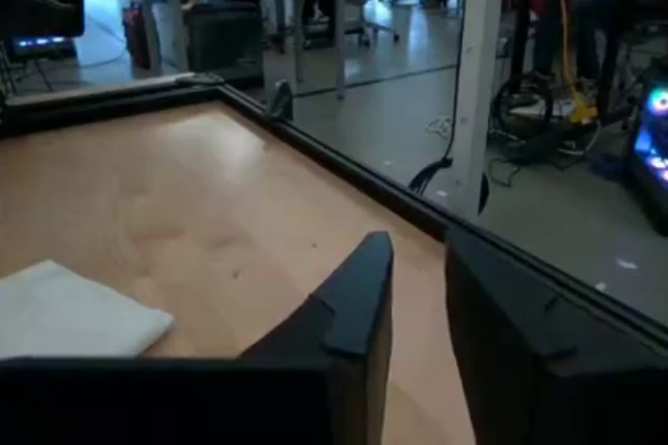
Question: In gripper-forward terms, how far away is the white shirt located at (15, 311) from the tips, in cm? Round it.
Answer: ~19 cm.

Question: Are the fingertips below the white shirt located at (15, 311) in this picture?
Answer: No.

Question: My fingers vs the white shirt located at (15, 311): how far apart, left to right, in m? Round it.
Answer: Left 0.25 m.

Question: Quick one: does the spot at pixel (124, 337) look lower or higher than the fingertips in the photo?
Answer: Lower.

